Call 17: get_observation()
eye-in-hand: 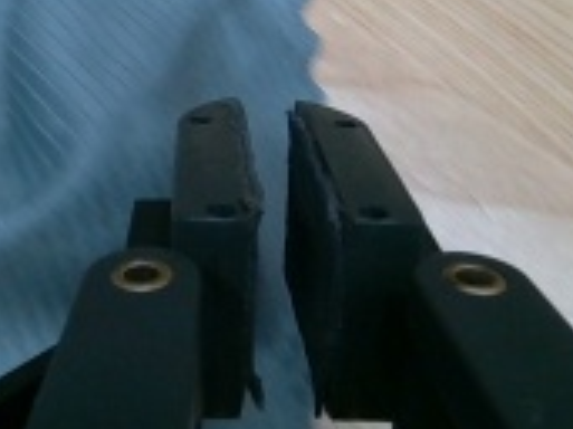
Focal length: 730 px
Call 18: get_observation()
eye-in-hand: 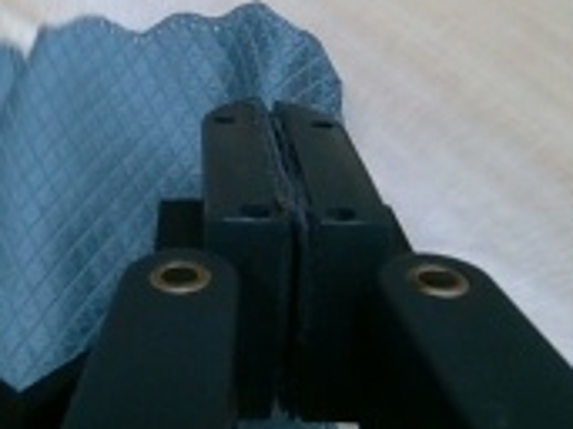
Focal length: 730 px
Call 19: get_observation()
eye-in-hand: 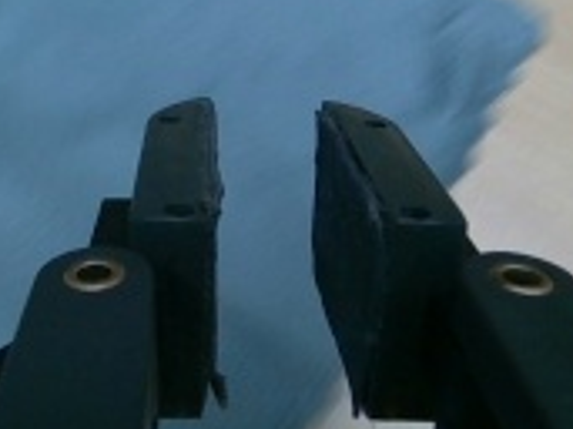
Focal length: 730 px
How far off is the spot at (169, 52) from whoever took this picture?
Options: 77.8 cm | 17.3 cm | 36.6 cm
17.3 cm
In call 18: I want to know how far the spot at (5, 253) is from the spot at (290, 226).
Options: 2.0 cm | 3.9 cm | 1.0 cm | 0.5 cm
3.9 cm
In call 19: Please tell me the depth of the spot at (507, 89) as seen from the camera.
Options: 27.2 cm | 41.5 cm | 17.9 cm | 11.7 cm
17.9 cm
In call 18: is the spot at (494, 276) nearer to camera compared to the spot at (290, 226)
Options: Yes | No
No
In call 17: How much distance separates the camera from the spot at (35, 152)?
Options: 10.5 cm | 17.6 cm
10.5 cm
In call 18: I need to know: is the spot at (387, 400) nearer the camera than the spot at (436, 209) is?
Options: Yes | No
Yes
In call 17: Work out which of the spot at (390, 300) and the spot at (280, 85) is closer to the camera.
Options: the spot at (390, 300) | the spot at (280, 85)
the spot at (390, 300)
